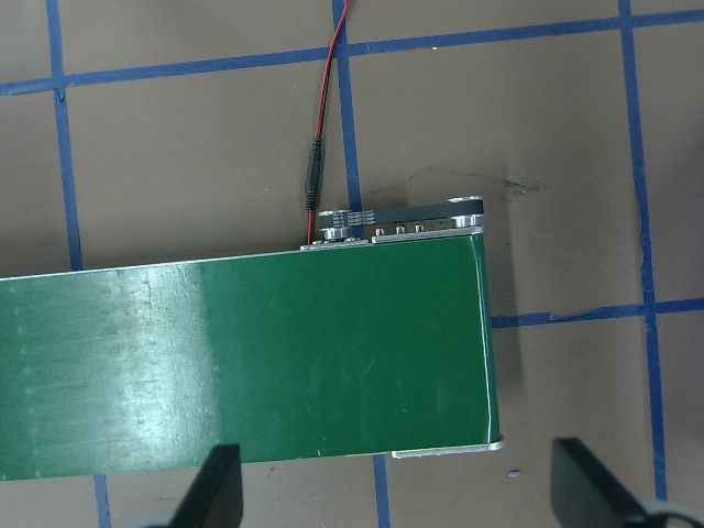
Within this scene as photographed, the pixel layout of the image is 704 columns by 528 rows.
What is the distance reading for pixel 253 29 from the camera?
42.4 centimetres

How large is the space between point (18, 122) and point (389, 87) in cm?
31.8

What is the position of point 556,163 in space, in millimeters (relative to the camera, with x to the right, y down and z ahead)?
(164, -81, 423)

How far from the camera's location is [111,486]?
44.3cm

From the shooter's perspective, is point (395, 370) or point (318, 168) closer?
point (395, 370)

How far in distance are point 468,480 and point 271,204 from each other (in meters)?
0.290

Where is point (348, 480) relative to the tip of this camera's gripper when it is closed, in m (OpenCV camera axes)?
(-0.020, 0.129, 0.279)

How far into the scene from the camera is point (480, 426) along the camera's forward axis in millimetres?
367

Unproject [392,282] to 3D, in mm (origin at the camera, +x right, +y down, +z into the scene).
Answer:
(24, 15, 368)

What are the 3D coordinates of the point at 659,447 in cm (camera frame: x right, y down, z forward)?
(25.7, 15.9, 43.2)

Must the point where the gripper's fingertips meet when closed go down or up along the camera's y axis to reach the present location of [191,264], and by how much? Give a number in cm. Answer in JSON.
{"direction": "up", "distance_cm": 5.7}

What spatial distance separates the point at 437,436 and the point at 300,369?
0.361 feet

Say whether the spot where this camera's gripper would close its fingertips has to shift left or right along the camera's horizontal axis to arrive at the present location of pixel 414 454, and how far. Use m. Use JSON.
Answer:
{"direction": "right", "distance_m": 0.030}

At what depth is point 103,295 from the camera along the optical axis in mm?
374

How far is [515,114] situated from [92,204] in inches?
14.34

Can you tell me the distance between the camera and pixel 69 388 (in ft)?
1.233

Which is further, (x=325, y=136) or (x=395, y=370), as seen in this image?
(x=325, y=136)

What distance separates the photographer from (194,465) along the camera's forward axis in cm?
37.4

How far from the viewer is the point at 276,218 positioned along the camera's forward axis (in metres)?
0.430

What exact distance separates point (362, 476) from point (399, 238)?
0.217 m

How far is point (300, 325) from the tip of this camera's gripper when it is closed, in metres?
0.219

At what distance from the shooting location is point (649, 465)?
43.2 cm

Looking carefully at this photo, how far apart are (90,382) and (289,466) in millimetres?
176

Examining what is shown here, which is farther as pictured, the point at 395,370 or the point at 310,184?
the point at 310,184

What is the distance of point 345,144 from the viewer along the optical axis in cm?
42.6
